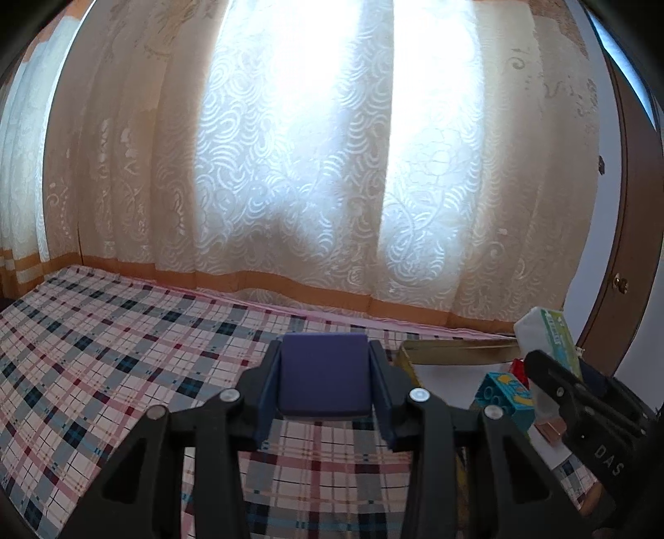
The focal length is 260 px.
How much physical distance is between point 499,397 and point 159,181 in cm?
48.1

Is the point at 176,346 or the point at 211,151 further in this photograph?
the point at 211,151

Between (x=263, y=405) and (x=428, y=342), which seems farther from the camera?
(x=428, y=342)

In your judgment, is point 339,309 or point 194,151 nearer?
point 194,151

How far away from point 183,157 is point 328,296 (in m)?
0.29

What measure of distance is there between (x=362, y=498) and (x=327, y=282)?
287mm

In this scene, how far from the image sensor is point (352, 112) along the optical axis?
25.9 centimetres

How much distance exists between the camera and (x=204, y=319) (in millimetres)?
309

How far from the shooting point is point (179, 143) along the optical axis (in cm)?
26.4

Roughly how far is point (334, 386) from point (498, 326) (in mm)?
448

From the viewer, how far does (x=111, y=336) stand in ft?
0.74

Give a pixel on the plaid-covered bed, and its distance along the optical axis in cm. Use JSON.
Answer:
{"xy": [124, 356], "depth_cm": 20.7}

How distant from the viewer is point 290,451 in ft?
0.55

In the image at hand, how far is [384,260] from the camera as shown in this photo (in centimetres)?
35.9

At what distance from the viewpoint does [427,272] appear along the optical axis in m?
0.35

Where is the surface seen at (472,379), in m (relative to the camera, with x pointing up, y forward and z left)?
(-0.122, 0.267, -0.188)

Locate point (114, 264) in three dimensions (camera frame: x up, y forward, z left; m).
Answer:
(0.036, 0.355, 0.396)

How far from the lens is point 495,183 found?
0.30m
